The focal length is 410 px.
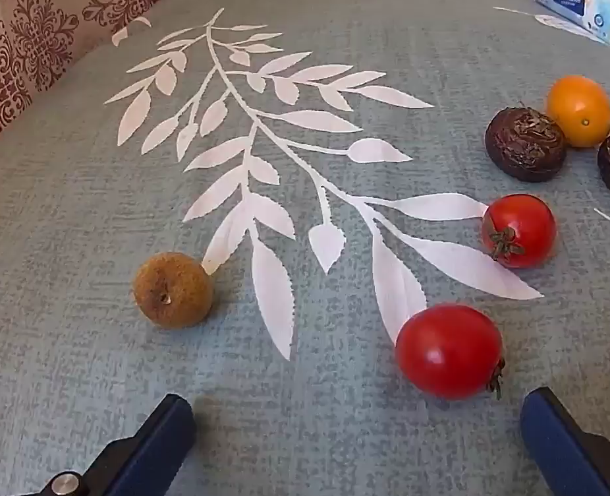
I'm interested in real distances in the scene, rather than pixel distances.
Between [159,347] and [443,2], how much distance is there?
0.354 metres

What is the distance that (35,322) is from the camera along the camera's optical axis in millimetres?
141

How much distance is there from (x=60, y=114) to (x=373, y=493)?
301mm

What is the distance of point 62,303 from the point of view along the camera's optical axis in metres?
0.147

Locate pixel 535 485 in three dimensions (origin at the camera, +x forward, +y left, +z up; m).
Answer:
(0.082, -0.060, -0.063)

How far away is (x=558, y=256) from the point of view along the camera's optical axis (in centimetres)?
13.0

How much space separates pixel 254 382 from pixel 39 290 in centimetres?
11.1

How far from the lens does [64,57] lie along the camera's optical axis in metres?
0.411

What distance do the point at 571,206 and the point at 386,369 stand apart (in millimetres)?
108

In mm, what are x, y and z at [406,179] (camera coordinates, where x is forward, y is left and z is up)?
(165, -42, 29)

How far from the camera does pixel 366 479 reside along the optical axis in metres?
0.093

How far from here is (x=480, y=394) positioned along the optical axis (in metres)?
0.104

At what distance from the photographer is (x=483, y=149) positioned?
0.568 ft

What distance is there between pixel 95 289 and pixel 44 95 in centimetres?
24.5

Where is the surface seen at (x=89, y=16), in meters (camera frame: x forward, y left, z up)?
(0.412, 0.289, 0.302)

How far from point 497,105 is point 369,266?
0.131 m

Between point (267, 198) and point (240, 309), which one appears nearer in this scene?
point (240, 309)

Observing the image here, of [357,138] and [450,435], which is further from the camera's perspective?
[357,138]

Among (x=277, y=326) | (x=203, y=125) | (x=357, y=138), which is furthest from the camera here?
(x=203, y=125)

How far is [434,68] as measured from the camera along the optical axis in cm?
22.6

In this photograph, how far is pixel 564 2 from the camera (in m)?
0.275

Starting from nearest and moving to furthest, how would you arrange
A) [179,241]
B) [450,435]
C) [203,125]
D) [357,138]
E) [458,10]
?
[450,435] → [179,241] → [357,138] → [203,125] → [458,10]

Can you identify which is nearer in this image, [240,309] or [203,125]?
[240,309]
